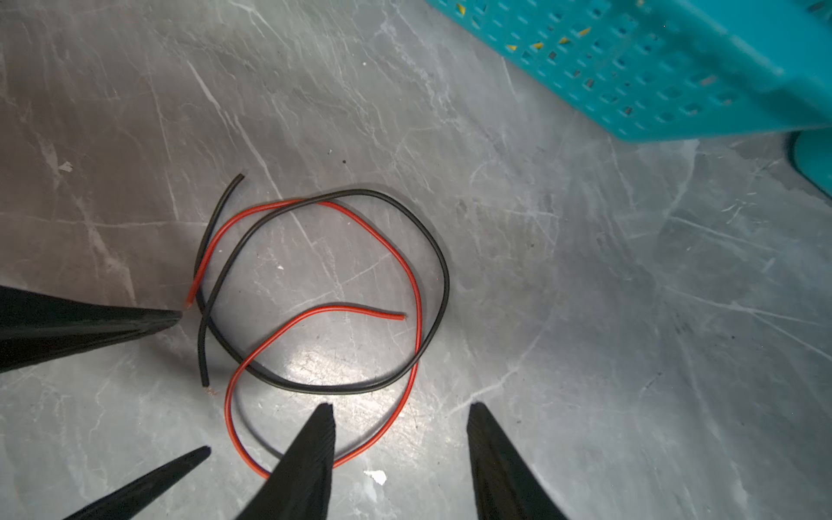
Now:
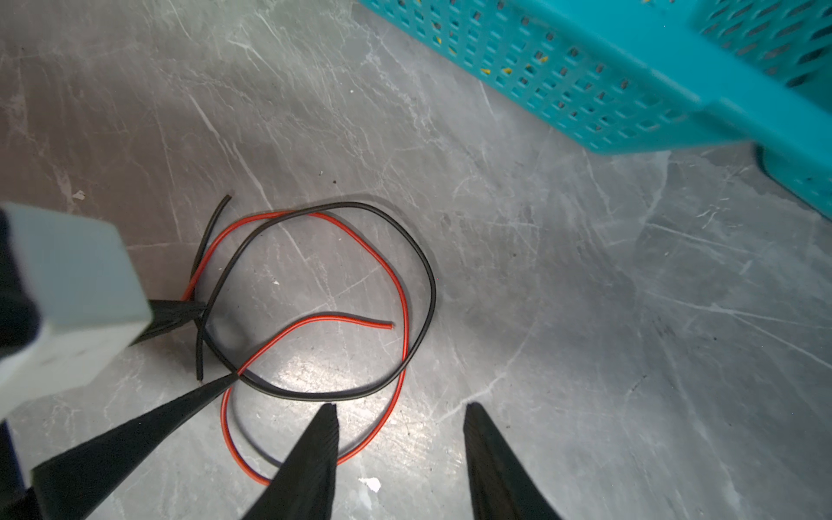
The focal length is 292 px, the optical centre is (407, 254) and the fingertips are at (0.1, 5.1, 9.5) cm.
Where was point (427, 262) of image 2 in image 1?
[440, 252]
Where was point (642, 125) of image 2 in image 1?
[685, 109]
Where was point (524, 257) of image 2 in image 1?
[542, 248]
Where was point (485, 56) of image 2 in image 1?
[514, 28]
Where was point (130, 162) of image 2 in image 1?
[122, 132]
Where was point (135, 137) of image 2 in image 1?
[128, 105]
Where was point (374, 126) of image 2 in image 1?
[387, 103]
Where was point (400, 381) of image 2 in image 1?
[413, 374]
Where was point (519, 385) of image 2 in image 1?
[532, 379]
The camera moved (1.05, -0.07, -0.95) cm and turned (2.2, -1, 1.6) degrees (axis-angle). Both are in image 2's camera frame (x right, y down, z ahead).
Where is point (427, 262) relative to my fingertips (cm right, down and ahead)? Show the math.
In image 1: (440, 252)
Lens distortion: small
With the camera's turn undone = (440, 252) rotated by (-2.2, 1, -1.6) degrees = (445, 262)
Shift in x = 445 − 427 = 18 px
Pixels from centre = 445 − 407 = 38 px
Depth = (focal length × move right − pixels from centre × move ahead) ÷ shift = (292 × 1.05 − 38 × (-0.95)) ÷ 18 = (306.6 − (-36.1)) ÷ 18 = 342.7 ÷ 18 = 19.0 cm
Right of the camera = (x − centre x) × depth ÷ focal length = (427 − 407) × 19.0 ÷ 292 = 1.3 cm
Down from the camera = (y − centre y) × depth ÷ focal length = (262 − 254) × 19.0 ÷ 292 = 0.5 cm
Offset = (right, down, depth) − fingertips = (1.3, 0.5, 19.0) − (0.1, 5.1, 9.5) = (1.2, -4.6, 9.5) cm
Between the fingers? no
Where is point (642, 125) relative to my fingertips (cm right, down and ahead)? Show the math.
In image 1: (685, 109)
Lens distortion: small
With the camera's turn undone = (685, 109) rotated by (-2.2, 1, -1.6) degrees = (685, 113)
Shift in x = 685 − 642 = 43 px
Pixels from centre = 685 − 407 = 278 px
Depth = (focal length × move right − pixels from centre × move ahead) ÷ shift = (292 × 1.05 − 278 × (-0.95)) ÷ 43 = (306.6 − (-264.1)) ÷ 43 = 570.7 ÷ 43 = 13.3 cm
Right of the camera ≈ 10.8 cm
Down from the camera ≈ -5.5 cm
Offset = (right, down, depth) − fingertips = (10.8, -5.5, 13.3) − (0.1, 5.1, 9.5) = (10.7, -10.6, 3.8) cm
Between the fingers? no
